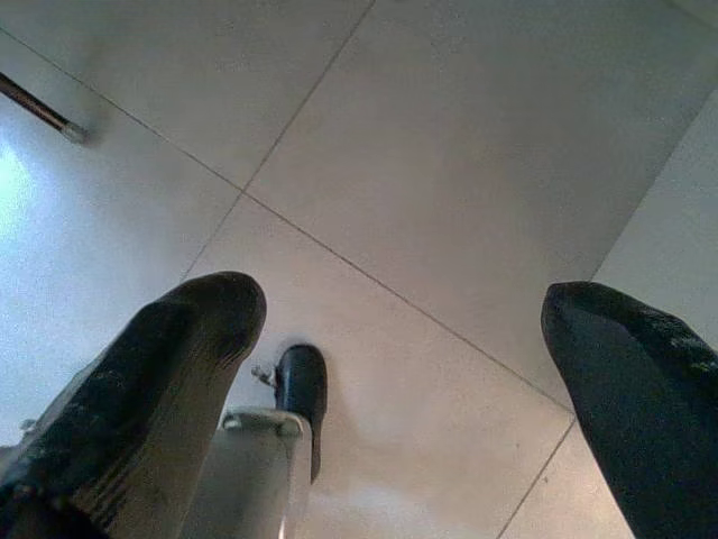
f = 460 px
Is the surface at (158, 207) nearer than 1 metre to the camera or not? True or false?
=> true
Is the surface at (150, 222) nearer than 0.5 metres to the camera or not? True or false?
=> false
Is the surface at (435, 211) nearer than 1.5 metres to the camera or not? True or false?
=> true
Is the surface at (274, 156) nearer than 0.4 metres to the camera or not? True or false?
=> false
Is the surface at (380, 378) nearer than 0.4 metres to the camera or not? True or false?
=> false
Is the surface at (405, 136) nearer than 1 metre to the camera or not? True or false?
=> true
